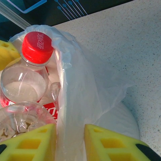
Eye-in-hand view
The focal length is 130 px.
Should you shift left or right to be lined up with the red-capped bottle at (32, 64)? Left.
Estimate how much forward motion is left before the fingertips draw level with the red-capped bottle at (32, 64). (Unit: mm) 57 mm.
